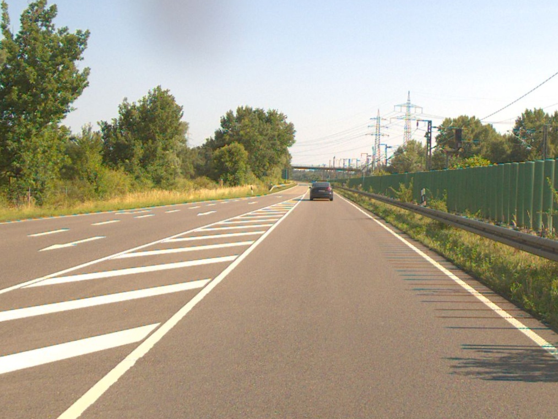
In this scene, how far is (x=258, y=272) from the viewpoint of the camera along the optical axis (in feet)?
49.3

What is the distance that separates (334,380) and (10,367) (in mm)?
2656

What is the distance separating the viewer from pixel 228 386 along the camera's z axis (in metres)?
6.75

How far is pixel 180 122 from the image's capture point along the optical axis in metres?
68.3

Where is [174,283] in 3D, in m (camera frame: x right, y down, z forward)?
(-1.53, 1.03, 13.29)

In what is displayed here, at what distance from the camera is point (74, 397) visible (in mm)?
6406

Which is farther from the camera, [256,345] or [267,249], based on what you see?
[267,249]

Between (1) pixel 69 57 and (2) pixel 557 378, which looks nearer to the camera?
(2) pixel 557 378

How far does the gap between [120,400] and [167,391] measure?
36 centimetres

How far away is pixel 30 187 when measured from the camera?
1631 inches

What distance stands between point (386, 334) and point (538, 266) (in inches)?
247

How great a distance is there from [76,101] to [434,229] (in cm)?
2291

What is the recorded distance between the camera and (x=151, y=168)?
2510 inches

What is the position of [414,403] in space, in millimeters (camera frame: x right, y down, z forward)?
(933, 1272, 6118)

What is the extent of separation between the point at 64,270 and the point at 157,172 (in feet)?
166

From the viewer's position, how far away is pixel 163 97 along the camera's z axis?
64.8 meters

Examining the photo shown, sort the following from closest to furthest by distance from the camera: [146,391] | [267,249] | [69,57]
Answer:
1. [146,391]
2. [267,249]
3. [69,57]

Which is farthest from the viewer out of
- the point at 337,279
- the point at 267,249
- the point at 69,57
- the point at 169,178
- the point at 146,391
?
the point at 169,178

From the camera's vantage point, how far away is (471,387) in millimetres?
6698

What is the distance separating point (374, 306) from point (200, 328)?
2.53 meters

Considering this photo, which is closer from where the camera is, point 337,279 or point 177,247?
point 337,279

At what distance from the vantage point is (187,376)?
23.2 feet

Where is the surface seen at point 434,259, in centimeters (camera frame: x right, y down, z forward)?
(311, 95, 1768)
